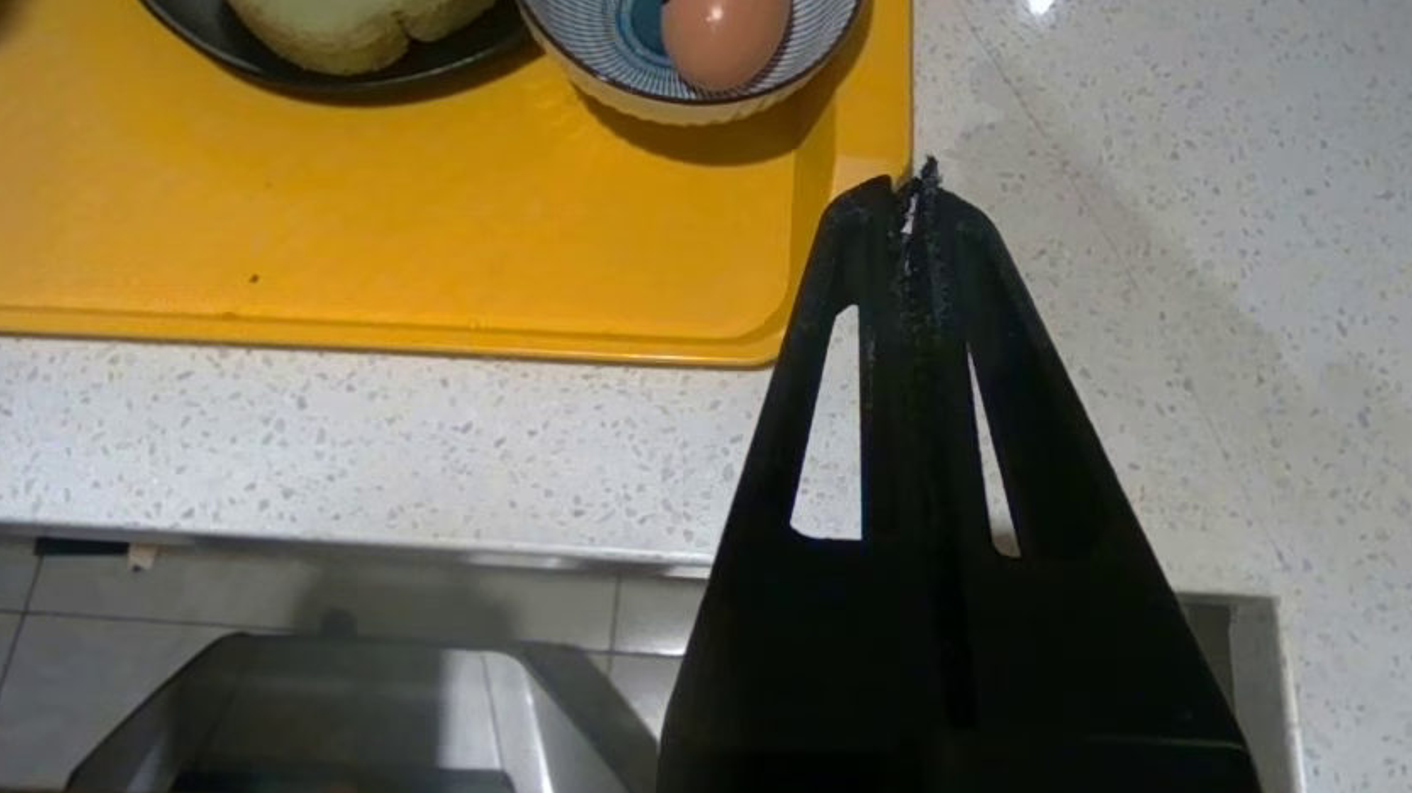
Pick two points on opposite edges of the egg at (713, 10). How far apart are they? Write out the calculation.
Physical size ≈ 4.0 cm
Opposite edges: (663, 10), (789, 10)
Size in pixels = 789 - 663 = 126 px
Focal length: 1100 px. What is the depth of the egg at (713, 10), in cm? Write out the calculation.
Depth = focal length * physical size / size in pixels = 1100 * 4.0 / 126 = 34.9 cm
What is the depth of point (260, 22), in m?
0.374
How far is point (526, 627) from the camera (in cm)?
115.4
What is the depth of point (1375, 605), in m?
0.351
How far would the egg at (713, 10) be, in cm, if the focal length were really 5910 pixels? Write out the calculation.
Depth = focal length * physical size / size in pixels = 5910 * 4.0 / 126 = 187.6 cm
